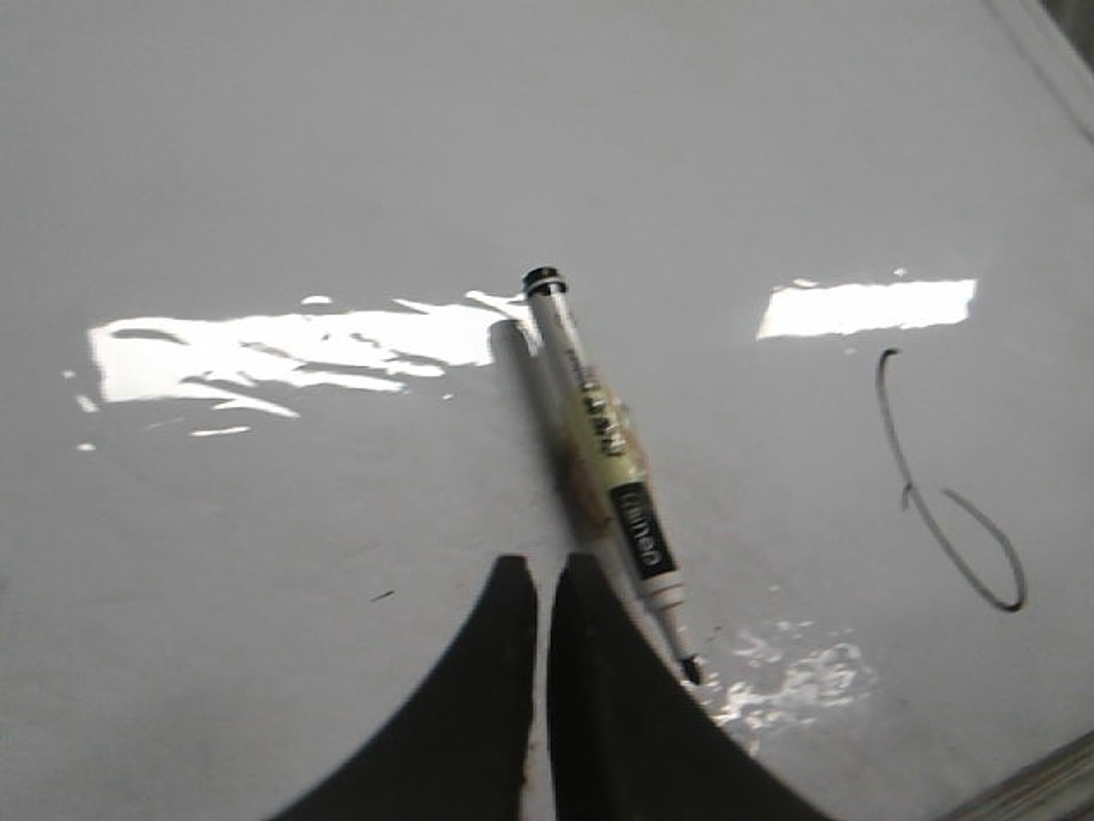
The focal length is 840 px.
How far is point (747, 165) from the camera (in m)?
0.39
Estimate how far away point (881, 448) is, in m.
0.33
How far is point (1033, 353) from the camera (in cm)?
39.4
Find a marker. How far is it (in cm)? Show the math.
Location: (599, 426)
Edges: (532, 271), (699, 661)
Apparent size = √((699 - 532)² + (661 - 271)²) = 424 px
Actual size ≈ 13.4 cm
Depth = focal length · actual size / apparent size = 840 · 13.4 / 424 = 26.5 cm
